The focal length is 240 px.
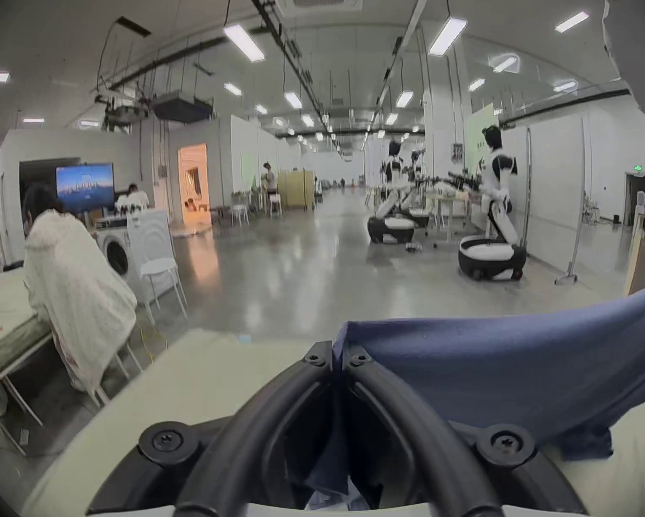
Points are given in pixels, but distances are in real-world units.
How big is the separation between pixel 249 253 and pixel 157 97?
5127 mm

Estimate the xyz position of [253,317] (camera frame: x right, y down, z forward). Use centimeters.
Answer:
(-54.7, 47.0, 183.7)

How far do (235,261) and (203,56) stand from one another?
21.884ft

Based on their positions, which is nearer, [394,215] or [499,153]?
[499,153]

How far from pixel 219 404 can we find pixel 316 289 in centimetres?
178.9

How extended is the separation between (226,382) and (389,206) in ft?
11.146

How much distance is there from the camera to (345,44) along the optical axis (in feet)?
16.561

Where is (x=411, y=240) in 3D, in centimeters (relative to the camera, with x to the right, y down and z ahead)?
(136.0, -27.1, 353.8)

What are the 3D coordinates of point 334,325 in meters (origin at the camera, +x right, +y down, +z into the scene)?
(0.080, 0.484, 1.699)

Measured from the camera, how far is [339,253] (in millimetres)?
3314

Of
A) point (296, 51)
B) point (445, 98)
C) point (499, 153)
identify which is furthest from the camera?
point (296, 51)

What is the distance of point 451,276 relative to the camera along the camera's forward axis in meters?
2.282

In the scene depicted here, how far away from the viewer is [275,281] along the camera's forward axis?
8.194 ft

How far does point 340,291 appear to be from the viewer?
7.305ft

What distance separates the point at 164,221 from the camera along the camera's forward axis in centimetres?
212.8

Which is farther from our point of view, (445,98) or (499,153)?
(445,98)

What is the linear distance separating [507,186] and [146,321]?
340.9 centimetres

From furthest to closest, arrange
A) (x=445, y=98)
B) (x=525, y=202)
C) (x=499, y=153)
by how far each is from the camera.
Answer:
(x=445, y=98), (x=525, y=202), (x=499, y=153)

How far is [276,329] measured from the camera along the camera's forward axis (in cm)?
167.5

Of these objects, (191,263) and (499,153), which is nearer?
(499,153)

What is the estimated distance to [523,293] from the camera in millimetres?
1708

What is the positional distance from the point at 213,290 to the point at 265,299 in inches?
25.14

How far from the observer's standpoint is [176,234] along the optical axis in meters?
5.081
